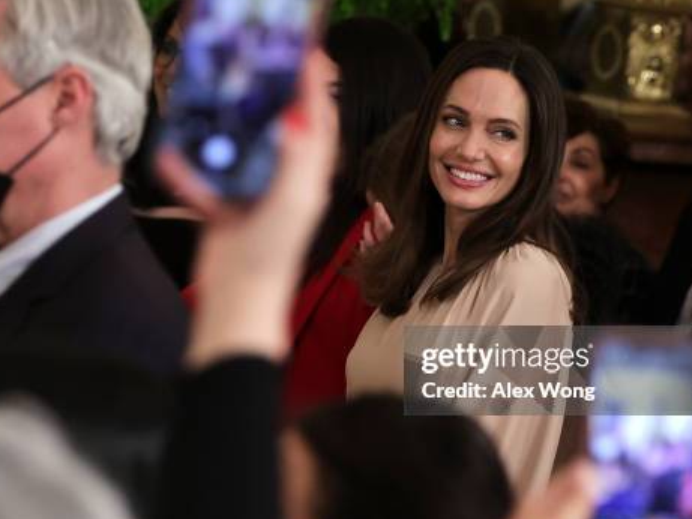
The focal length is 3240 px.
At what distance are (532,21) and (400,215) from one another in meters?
7.07

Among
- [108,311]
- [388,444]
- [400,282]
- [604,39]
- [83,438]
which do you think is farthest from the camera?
[604,39]

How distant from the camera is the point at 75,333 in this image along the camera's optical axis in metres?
3.68

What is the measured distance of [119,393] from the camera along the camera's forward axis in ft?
7.61

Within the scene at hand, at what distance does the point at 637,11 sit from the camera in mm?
12312

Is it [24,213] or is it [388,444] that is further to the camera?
[24,213]

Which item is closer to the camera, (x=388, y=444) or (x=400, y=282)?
(x=388, y=444)

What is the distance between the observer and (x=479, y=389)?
5.58 meters

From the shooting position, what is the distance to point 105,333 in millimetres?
3653

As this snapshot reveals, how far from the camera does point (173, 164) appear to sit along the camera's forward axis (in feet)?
7.38

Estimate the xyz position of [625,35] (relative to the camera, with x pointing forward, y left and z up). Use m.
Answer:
(12.51, -1.08, 0.87)

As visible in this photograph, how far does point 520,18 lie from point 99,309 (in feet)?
32.0

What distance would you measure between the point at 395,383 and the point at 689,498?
3.25 m

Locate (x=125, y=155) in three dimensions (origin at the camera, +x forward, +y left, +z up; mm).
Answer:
(4125, 281, 133)

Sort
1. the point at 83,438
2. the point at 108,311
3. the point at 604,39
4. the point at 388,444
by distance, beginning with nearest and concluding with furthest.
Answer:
the point at 83,438, the point at 388,444, the point at 108,311, the point at 604,39

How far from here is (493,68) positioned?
6199mm

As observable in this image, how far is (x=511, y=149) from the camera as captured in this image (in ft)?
20.0

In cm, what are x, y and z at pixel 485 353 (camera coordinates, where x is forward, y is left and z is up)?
(575, -25, -17)

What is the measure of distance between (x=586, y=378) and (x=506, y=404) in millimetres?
218

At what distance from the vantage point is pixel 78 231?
392cm

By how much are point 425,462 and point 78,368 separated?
14.2 inches

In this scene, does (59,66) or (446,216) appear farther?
(446,216)

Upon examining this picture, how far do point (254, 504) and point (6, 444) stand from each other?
0.23 metres
